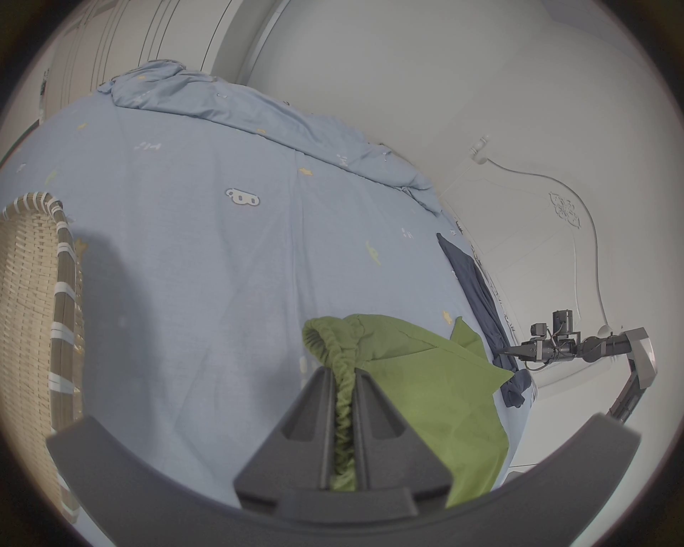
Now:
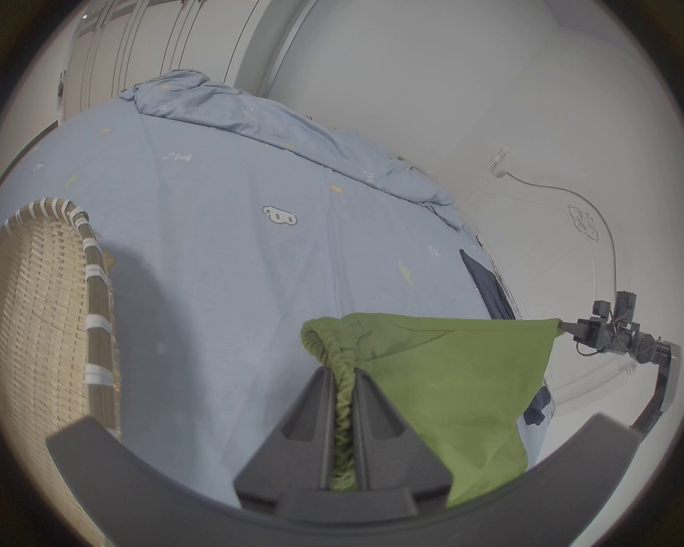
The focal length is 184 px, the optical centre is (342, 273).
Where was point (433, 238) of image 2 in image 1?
[407, 221]
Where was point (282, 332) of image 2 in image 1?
[235, 306]
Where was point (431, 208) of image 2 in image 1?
[409, 192]
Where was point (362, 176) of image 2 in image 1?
[335, 160]
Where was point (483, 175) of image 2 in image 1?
[464, 161]
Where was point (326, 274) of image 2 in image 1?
[285, 252]
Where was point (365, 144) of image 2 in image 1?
[341, 128]
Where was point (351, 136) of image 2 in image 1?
[327, 121]
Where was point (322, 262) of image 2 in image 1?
[282, 240]
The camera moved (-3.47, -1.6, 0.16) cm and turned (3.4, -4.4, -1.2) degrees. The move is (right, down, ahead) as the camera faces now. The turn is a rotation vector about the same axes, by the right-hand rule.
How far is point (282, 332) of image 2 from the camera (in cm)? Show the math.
Same point in image 1: (235, 306)
Lens distortion: too large to triangulate
Depth ≈ 16.5 cm
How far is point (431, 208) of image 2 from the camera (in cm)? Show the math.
Same point in image 1: (409, 192)
Lens distortion: too large to triangulate
Depth ≈ 74.3 cm
